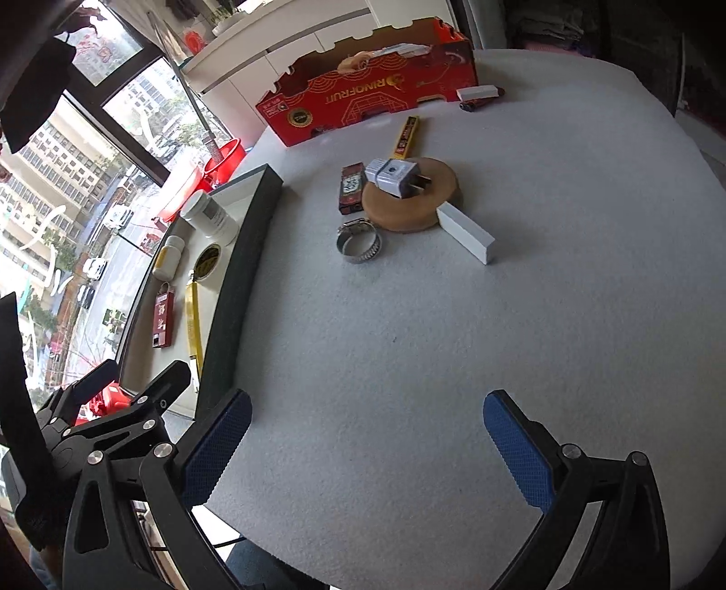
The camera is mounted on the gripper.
Question: I need the actual distance from the brown tape roll at (410, 199) to the tabletop at (408, 340), not the on-screen one.
Answer: They're about 0.110 m apart.

Question: I need the actual distance from point (533, 115) to point (220, 193), not the on-screen one.
Answer: They're about 0.412 m apart.

Question: I need the actual distance from point (466, 151) to point (421, 161), not the on-screen one.
Answer: They're about 0.055 m apart.

Question: I need the actual distance from point (430, 92) to point (521, 134), not the on-screen one.
Answer: They're about 0.132 m apart.

Question: Looking at this photo, what's the depth of the brown tape roll at (410, 199)?
Answer: Depth: 0.207 m.

